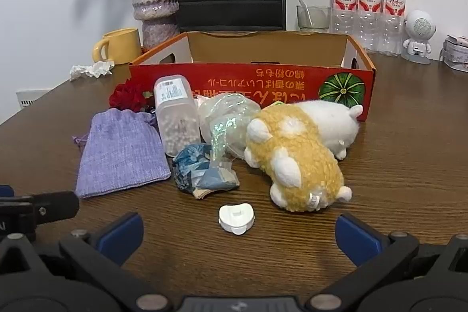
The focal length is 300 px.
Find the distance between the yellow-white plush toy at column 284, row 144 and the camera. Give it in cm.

about 23.4 centimeters

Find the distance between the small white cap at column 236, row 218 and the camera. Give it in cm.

about 22.5 centimeters

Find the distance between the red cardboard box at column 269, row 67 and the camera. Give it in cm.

about 34.9 centimeters

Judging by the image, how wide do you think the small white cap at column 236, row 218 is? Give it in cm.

about 2.7 centimeters

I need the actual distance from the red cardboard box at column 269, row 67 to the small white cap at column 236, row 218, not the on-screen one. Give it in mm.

about 199 millimeters

